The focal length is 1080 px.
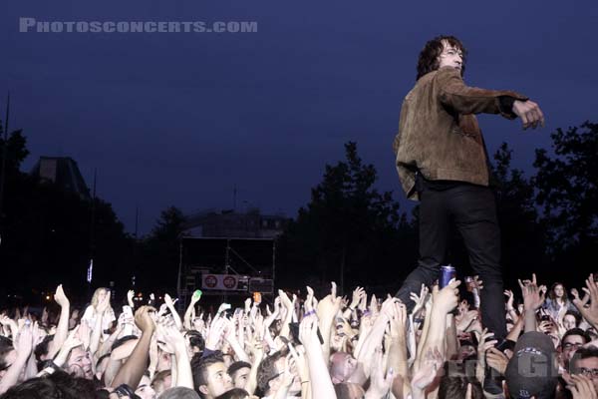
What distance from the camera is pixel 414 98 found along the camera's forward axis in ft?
18.9

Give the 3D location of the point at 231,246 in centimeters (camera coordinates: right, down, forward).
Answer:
(-219, 154, 3512)

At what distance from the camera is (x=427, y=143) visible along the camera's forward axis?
221 inches

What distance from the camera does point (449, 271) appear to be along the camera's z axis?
6062 mm

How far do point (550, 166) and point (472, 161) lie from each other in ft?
127

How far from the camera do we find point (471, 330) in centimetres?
693

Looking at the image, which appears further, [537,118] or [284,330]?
[284,330]

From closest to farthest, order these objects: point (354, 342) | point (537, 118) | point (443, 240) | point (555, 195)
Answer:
1. point (537, 118)
2. point (443, 240)
3. point (354, 342)
4. point (555, 195)

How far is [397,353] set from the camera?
5.13 metres

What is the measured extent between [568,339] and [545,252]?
3582 centimetres

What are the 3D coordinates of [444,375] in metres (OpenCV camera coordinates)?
(0.64, 0.78, 4.77)

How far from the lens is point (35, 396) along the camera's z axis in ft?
12.2

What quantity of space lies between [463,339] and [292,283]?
51.3 metres

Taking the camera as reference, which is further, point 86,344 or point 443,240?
point 86,344

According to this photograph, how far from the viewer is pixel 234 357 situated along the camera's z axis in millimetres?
7762

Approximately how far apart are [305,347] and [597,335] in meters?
3.32

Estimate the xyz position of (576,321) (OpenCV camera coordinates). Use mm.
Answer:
(2291, 1008, 8922)

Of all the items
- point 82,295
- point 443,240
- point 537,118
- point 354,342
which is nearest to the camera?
point 537,118

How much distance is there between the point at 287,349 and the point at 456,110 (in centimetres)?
171

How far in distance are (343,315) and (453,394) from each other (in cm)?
356

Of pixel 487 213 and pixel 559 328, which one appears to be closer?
pixel 487 213

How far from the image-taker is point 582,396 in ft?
12.6

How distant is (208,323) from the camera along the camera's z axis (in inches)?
486
